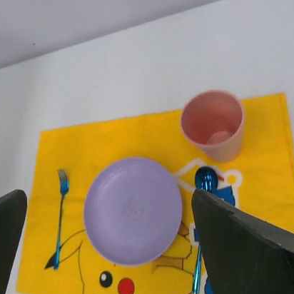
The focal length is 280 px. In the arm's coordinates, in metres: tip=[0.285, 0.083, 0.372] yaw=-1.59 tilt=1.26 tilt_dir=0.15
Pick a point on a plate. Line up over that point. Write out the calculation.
Plate: at (133, 209)
Where the gripper would land: (212, 237)
Offset right in the picture ≈ -0.138 m
Offset up in the picture ≈ 0.053 m
Picture right, in the arm's axes = (cos(yaw), sin(yaw)) = (cos(-1.59), sin(-1.59)) = (-0.019, -1.000)
Picture up, in the arm's axes = (-sin(yaw), cos(yaw)) = (1.000, -0.019)
Move = offset right × picture right + offset up × picture up = -0.138 × (-0.019, -1.000) + 0.053 × (1.000, -0.019) = (0.056, 0.137) m
Goal = tip + move = (0.285, 0.083) + (0.056, 0.137) = (0.341, 0.220) m
Distance to move = √(0.056² + 0.137²) = 0.148 m
Lined up before moving (within 0.02 m)? 0.148 ≥ 0.02, so no
